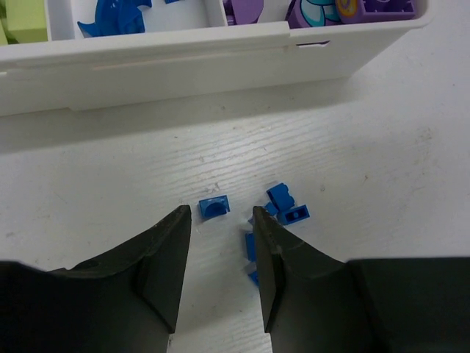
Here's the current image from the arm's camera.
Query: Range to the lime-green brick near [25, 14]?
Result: approx. 13.9 cm
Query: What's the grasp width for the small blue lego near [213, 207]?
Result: approx. 1.6 cm
